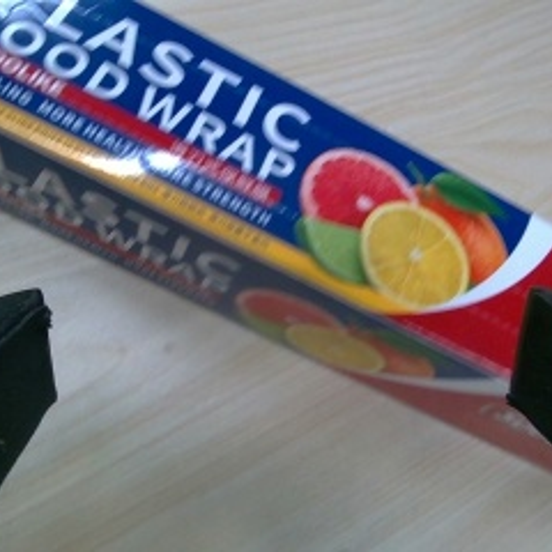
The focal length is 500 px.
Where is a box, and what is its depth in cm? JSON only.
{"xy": [67, 106], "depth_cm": 11.6}
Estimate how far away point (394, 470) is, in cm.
16.5
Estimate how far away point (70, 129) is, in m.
0.115
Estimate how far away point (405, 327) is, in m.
0.126
